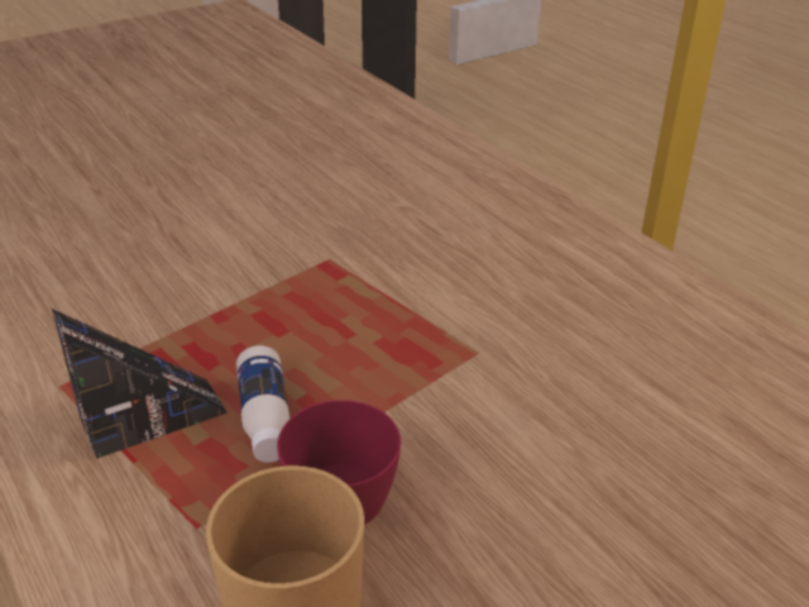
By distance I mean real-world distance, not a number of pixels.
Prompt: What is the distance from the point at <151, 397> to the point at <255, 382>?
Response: 0.10 m

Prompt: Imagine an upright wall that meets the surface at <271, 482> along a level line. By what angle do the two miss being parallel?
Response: 2 degrees

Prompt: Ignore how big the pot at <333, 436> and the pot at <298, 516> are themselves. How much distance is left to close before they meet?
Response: 0.01 m

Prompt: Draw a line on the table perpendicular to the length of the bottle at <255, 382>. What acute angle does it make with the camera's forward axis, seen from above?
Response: 78 degrees

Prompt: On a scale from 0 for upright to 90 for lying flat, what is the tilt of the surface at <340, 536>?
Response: 3 degrees

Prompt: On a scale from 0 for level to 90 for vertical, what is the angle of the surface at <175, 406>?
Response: 90 degrees

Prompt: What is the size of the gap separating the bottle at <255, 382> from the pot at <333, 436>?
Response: 0.02 m

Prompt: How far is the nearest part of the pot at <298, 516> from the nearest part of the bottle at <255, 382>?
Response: 0.10 m

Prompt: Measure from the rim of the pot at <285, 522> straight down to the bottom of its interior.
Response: 0.09 m

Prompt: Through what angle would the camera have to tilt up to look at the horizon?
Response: 35 degrees

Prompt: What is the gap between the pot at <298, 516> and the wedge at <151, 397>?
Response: 0.18 m

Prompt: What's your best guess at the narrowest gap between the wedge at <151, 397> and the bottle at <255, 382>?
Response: 0.02 m

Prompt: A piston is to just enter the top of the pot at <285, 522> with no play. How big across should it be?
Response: 0.11 m

